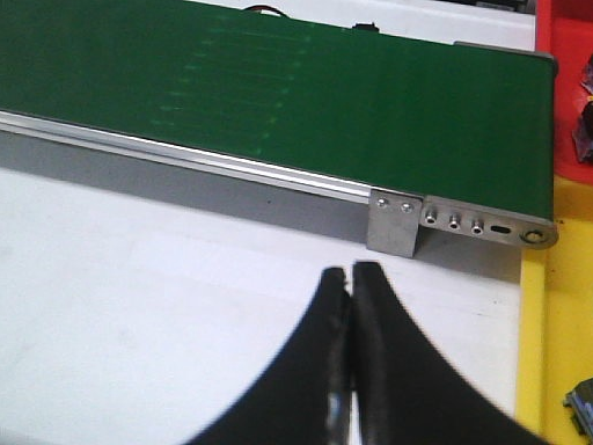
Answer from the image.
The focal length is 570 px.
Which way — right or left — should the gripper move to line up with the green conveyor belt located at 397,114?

right

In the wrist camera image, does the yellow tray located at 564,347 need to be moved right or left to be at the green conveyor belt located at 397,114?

left

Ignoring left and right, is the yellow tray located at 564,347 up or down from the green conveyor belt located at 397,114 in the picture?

down

